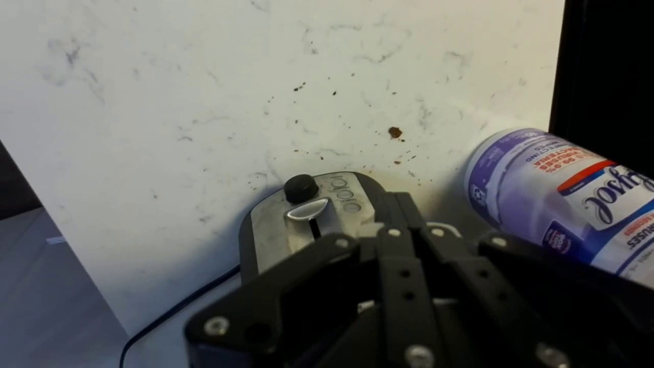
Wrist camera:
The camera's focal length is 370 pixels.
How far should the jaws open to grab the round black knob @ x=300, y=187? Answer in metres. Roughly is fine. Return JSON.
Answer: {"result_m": 0.03}
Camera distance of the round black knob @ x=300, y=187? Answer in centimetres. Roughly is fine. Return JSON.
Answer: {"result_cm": 31}
